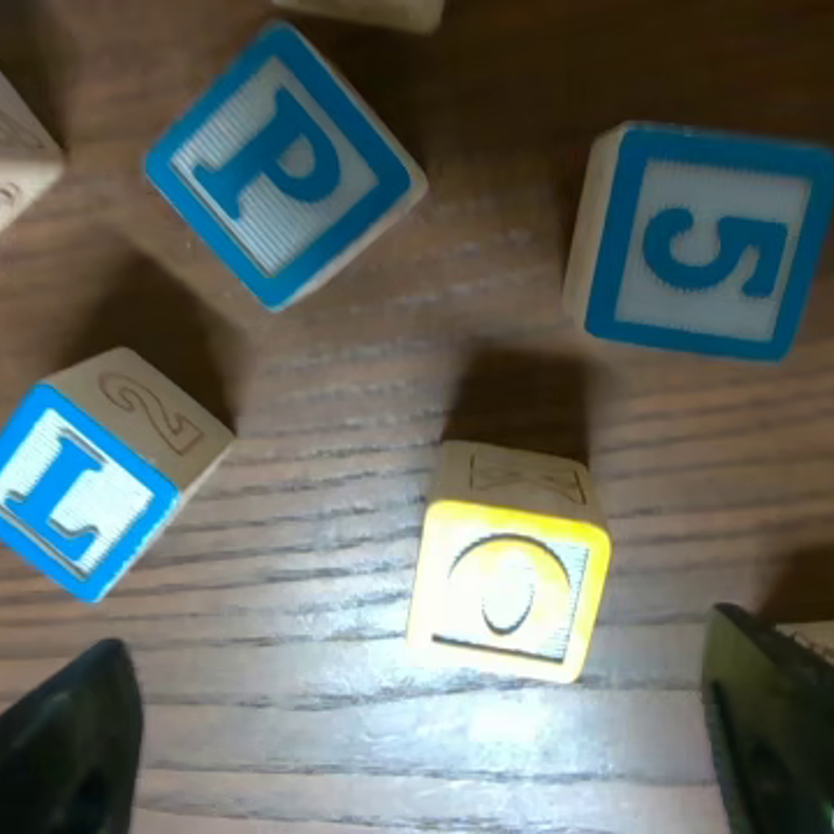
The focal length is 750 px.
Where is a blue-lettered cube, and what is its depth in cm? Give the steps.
Location: (283, 172)
Edges: (209, 91), (357, 251)
Size in the image = √((357 - 209)² + (251 - 91)²) = 218 px
Real size ≈ 3.1 cm
Depth = focal length × real size / size in the image = 750 × 3.1 / 218 = 10.7 cm
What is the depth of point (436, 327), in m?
0.14
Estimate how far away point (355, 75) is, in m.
0.13
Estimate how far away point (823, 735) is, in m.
0.07
